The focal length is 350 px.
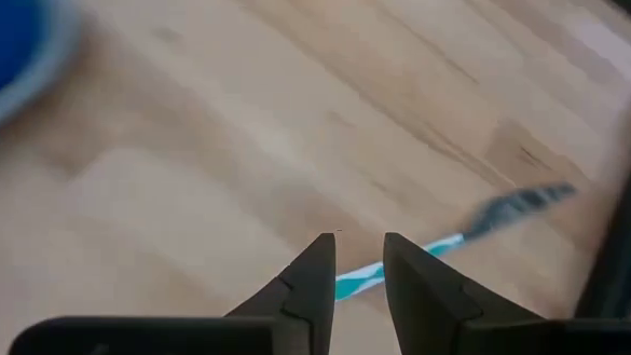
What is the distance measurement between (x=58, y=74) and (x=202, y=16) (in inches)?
3.67

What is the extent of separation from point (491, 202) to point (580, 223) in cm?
7.4

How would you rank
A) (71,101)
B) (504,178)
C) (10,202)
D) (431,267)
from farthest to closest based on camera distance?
(504,178)
(71,101)
(10,202)
(431,267)

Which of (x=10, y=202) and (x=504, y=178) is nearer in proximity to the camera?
(x=10, y=202)

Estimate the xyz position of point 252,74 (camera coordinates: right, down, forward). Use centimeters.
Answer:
(-4.1, -6.7, 23.5)

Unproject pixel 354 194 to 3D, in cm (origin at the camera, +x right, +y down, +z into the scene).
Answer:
(2.5, 1.1, 22.4)

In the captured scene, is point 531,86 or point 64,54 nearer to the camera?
point 64,54

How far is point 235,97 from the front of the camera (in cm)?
22.8

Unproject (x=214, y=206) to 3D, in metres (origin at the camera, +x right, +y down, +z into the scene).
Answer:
(-0.059, 0.017, 0.207)

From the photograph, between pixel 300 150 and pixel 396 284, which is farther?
pixel 300 150

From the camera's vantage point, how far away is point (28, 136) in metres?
0.20

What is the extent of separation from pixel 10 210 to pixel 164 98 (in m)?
0.10

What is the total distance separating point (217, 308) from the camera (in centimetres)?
19.2

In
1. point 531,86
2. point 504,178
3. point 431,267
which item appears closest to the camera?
point 431,267

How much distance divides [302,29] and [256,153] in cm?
9.9

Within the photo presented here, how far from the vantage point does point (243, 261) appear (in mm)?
201

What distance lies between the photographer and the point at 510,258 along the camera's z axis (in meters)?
0.23

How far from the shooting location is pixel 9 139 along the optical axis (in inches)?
7.75

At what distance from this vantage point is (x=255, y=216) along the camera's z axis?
0.21m

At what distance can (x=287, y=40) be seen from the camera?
0.25 meters

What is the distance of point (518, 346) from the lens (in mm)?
43

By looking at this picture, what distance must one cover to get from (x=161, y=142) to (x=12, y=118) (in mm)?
79

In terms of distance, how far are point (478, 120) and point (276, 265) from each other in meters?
0.18
